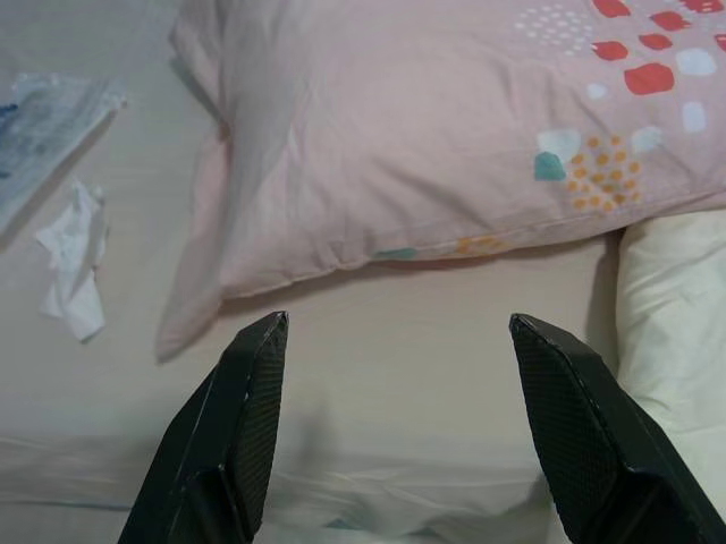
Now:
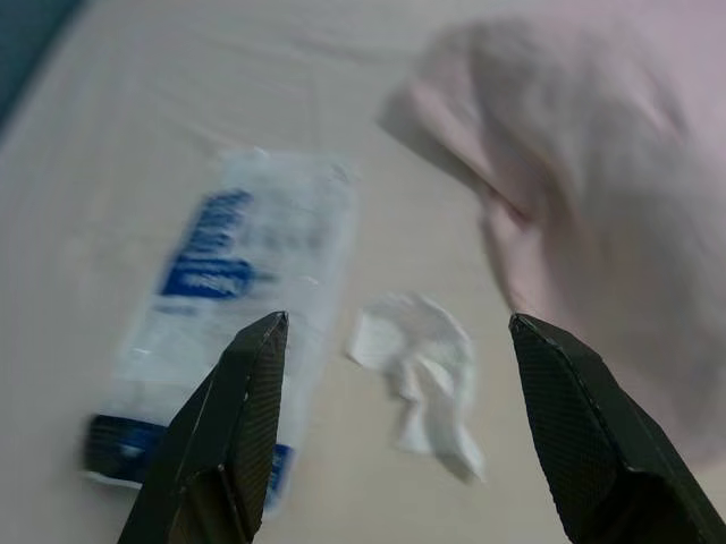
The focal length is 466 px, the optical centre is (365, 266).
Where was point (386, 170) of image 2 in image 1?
[149, 97]
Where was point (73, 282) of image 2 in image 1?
out of view
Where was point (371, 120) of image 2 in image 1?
[162, 58]
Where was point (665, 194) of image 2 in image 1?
[247, 95]
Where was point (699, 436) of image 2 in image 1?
[208, 290]
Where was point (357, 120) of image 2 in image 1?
[151, 57]
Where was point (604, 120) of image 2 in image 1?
[244, 39]
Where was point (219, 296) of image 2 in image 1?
out of view
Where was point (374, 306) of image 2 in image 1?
[76, 201]
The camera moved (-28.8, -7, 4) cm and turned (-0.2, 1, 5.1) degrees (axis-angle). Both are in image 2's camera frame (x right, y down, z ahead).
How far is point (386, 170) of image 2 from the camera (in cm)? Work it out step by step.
Match in image 1: (149, 97)
Lens distortion: small
Corrected for the turn = (149, 97) rotated by (0.2, -1, -5.1) degrees = (124, 114)
Shift in x = 124 - 386 = -262 px
Pixels from centre = 124 - 365 = -241 px
Depth = (focal length * move right - pixels from centre * move ahead) / shift = (466 * (-28.8) - (-241) * 4) / (-262) = (-13420.8 - (-964)) / (-262) = -12456.8 / (-262) = 47.5 cm
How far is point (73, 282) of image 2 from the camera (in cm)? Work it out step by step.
Match in image 1: out of view, so can't triangulate
Depth ≈ 43.6 cm
